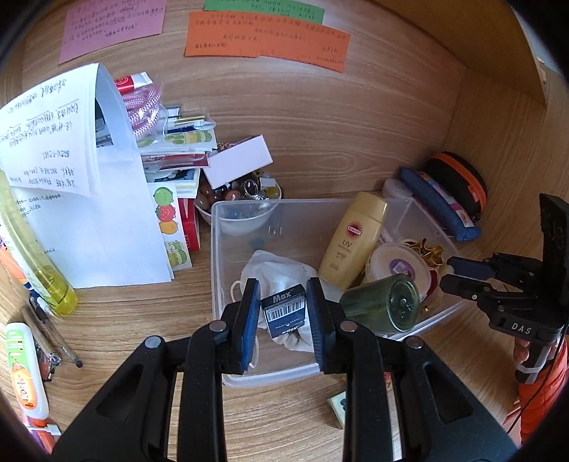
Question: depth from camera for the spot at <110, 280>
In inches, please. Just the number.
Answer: 7.1

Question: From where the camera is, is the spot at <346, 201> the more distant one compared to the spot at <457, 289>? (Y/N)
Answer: Y

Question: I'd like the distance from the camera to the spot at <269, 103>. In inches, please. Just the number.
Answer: 9.7

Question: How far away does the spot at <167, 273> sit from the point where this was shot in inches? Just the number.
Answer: 8.1

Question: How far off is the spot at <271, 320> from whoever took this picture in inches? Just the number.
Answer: 4.6

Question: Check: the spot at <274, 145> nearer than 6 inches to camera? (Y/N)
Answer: N

